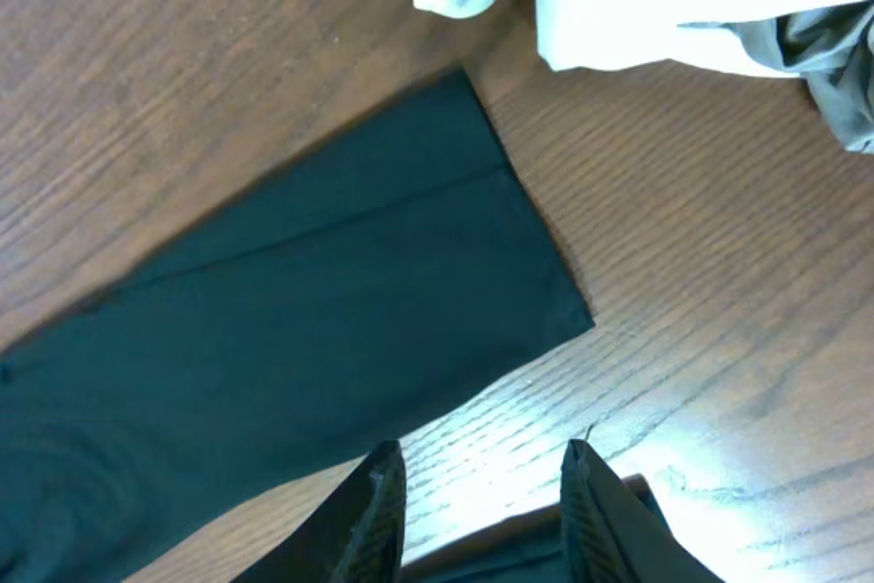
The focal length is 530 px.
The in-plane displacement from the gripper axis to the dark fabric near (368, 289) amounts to 5.5 centimetres left and 3.0 centimetres down.
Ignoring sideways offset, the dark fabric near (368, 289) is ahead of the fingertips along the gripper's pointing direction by 15.1 centimetres.
